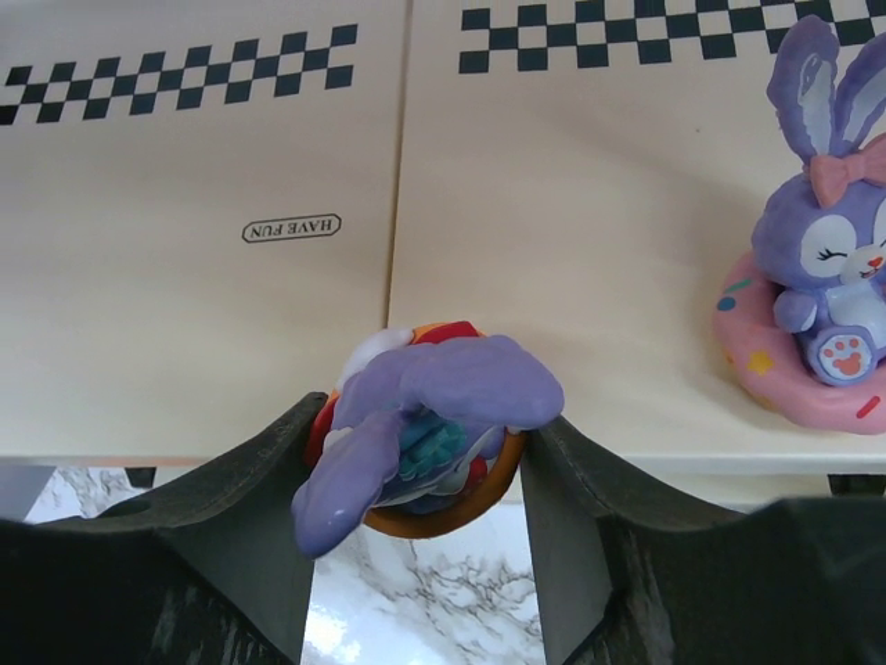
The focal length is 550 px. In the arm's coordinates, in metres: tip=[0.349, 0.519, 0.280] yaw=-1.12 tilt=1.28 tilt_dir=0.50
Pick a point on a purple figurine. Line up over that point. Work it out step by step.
Purple figurine: pixel (820, 234)
Going straight down, the gripper lands at: (424, 407)
Gap right in the image ≈ 0.106 m
Gap up in the image ≈ 0.037 m
Image right, in the arm's axes = (cos(yaw), sin(yaw)) = (cos(-1.12), sin(-1.12)) = (0.436, -0.900)
Image up, in the arm's axes = (-sin(yaw), cos(yaw)) = (0.900, 0.436)
Move = gap right × image right + gap up × image up = 0.106 × (0.436, -0.900) + 0.037 × (0.900, 0.436) = (0.080, -0.079) m
Goal = tip + move = (0.349, 0.519) + (0.080, -0.079) = (0.429, 0.440) m
Length of the move = √(0.080² + (-0.079)²) = 0.112 m
Lined up before the move (within 0.02 m)? 0.112 ≥ 0.02, so no
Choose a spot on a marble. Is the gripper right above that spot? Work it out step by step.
Marble: pixel (450, 599)
Going straight down, the gripper lands at: (424, 407)
Gap right in the image ≈ -0.037 m, after correcting for the viewing angle (in raw pixels, the point is right of the landing spot)
Gap up in the image ≈ -0.061 m
Image right, in the arm's axes = (cos(yaw), sin(yaw)) = (cos(-1.12), sin(-1.12)) = (0.436, -0.900)
Image up, in the arm's axes = (-sin(yaw), cos(yaw)) = (0.900, 0.436)
Move = gap right × image right + gap up × image up = -0.037 × (0.436, -0.900) + (-0.061) × (0.900, 0.436) = (-0.071, 0.007) m
Goal = tip + move = (0.349, 0.519) + (-0.071, 0.007) = (0.278, 0.526) m
Length of the move = √((-0.071)² + 0.007²) = 0.071 m
Lined up (within 0.02 m)? 0.071 ≥ 0.02, so no
